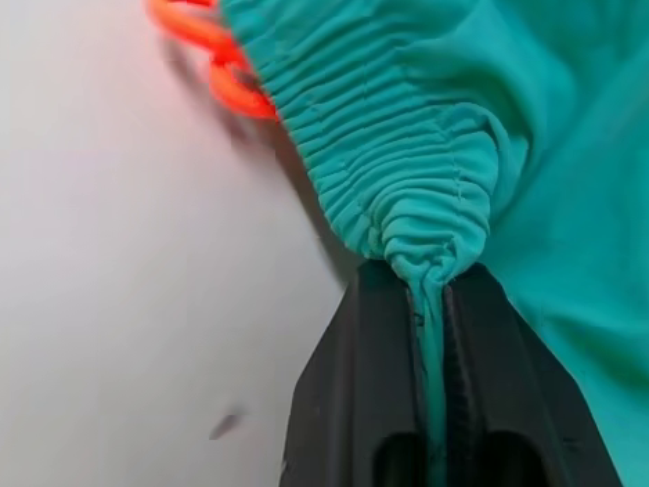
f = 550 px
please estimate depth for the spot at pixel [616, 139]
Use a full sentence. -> Relative to the camera, the spot at pixel [616, 139] sits at a depth of 9.0cm.
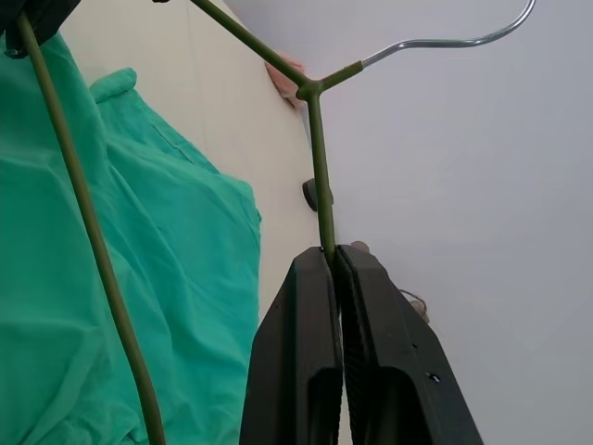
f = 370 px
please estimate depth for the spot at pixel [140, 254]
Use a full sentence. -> Relative to the camera, the spot at pixel [140, 254] sits at a depth of 26.1cm.
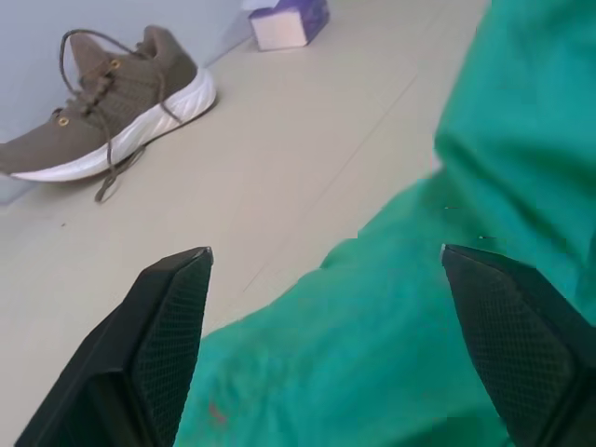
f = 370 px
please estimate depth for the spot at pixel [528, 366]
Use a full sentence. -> Relative to the camera, the spot at pixel [528, 366] sits at a depth of 6.8cm.
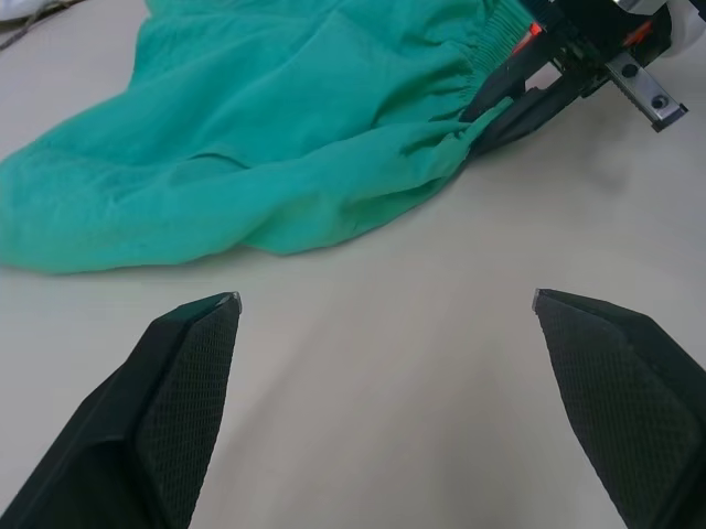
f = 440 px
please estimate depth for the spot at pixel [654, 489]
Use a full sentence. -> Relative to the camera, the spot at pixel [654, 489] sits at a depth of 6.3cm.
